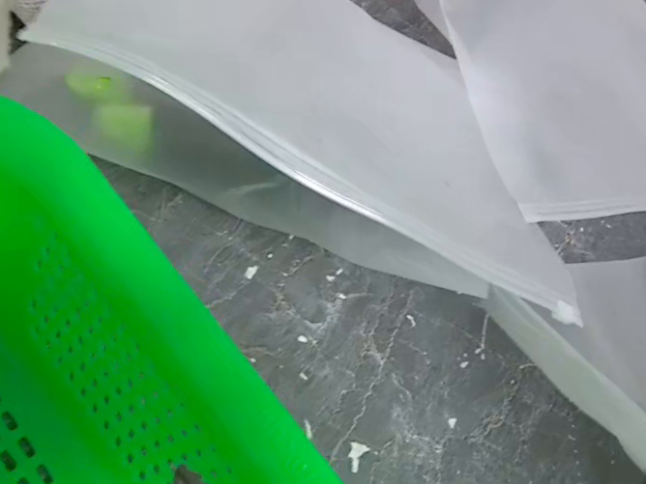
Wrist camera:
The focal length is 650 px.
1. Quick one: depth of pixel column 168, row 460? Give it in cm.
22.7 centimetres
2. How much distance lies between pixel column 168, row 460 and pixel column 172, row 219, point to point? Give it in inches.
4.9 inches
